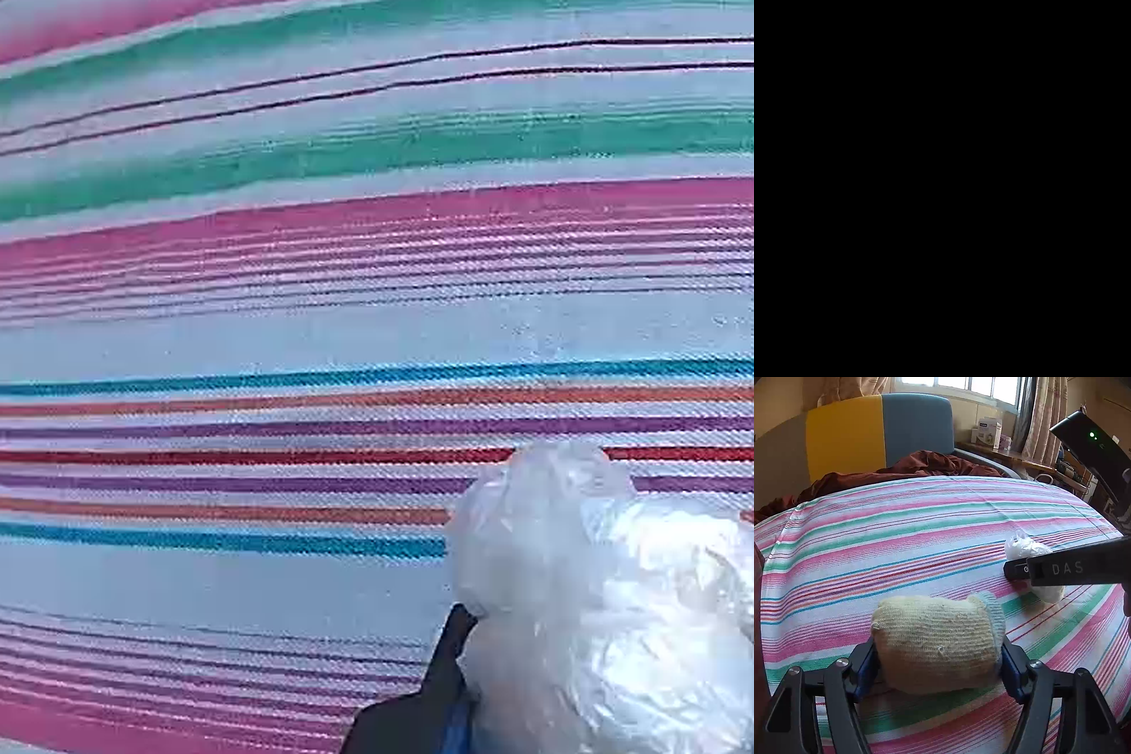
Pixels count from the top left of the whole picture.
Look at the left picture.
Operator: Could you check which is nearer to the camera, the spot at (538,696) or the spot at (61,580)?
Robot: the spot at (538,696)
Operator: Checking: how far is the spot at (315,468) from the spot at (61,580)? Answer in cm.
Robot: 5.6 cm
Operator: Compute the depth of the spot at (398,138) in camera coordinates. Answer in cm.
Robot: 17.7 cm
